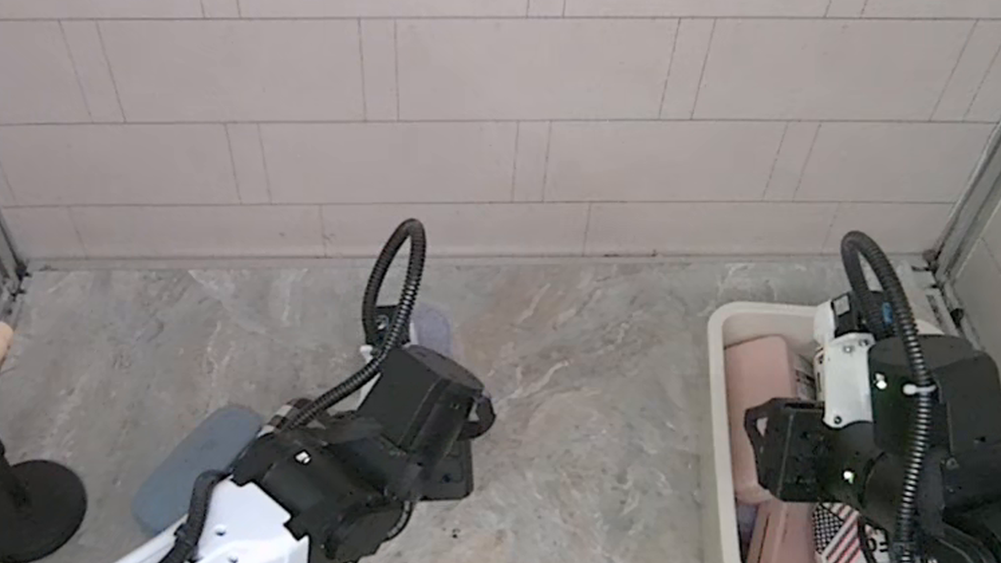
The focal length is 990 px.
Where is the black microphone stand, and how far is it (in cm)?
(26, 512), 97.0 cm
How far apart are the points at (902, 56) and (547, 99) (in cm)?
37.9
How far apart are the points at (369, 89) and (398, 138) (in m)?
0.072
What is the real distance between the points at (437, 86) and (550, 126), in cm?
13.9
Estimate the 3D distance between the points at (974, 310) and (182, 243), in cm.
99.3
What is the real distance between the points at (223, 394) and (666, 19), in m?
0.621
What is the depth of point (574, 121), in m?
1.121
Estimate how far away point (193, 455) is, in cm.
100.9
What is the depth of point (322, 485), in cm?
56.4
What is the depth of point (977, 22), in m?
1.020
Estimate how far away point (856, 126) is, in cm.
112.2
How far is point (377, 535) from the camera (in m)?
0.592
